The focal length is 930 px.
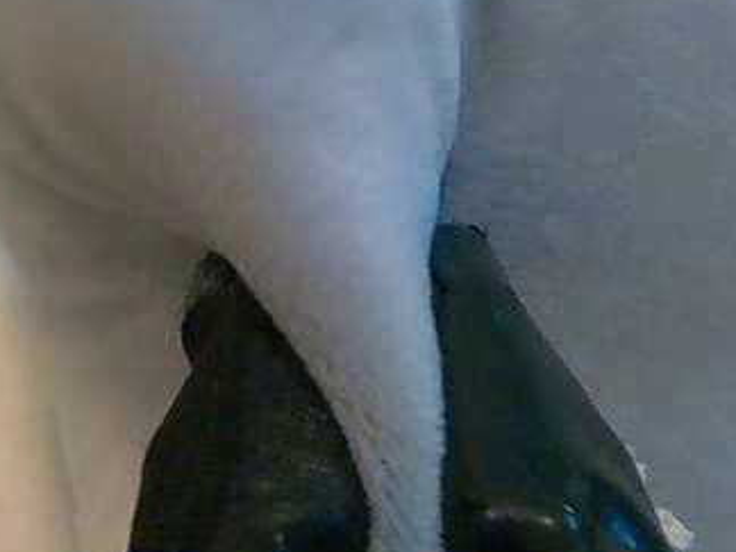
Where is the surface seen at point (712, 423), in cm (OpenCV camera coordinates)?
(3.5, 1.5, 10.1)

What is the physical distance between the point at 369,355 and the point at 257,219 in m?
0.01

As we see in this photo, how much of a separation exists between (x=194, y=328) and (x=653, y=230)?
0.05 metres

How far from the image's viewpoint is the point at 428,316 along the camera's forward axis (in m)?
0.07

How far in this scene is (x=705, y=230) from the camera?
10.3 cm

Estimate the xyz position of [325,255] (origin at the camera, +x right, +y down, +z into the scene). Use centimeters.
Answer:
(-0.3, -0.1, 6.8)

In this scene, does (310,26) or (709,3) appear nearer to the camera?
(310,26)

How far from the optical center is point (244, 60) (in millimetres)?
73

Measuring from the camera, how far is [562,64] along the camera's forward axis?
100mm

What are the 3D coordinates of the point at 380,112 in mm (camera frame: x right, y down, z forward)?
(1, -13, 73)

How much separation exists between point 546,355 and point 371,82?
25mm

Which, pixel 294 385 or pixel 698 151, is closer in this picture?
pixel 294 385

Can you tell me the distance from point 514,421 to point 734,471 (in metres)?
0.05

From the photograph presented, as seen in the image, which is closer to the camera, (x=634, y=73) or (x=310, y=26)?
(x=310, y=26)

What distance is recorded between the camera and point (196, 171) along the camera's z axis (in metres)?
0.07

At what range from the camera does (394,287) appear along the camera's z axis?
0.223ft

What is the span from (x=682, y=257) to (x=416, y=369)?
47 millimetres

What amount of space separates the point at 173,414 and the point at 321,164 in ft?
0.07

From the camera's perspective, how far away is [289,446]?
6.3 cm

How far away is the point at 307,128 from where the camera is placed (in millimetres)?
71

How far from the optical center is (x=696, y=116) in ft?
0.34
